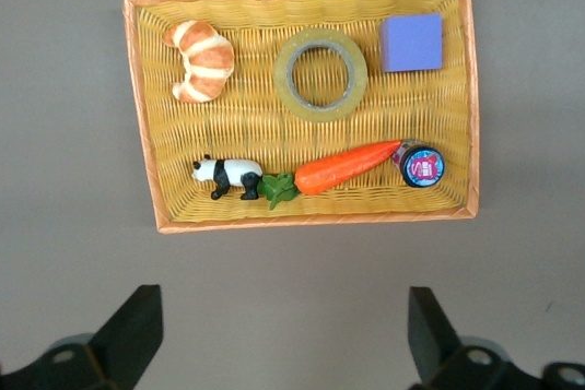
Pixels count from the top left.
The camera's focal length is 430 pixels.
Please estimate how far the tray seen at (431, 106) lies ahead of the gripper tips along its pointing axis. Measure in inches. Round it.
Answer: 15
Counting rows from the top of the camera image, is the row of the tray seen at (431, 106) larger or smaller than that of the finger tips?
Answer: smaller
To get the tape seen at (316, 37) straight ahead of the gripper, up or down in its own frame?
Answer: up
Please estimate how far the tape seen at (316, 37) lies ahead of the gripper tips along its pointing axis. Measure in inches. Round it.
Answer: 13
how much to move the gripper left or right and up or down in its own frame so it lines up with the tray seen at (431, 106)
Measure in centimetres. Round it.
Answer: 16 right, 9 up
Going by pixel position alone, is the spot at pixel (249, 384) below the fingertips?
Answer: yes
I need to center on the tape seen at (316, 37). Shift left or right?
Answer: right
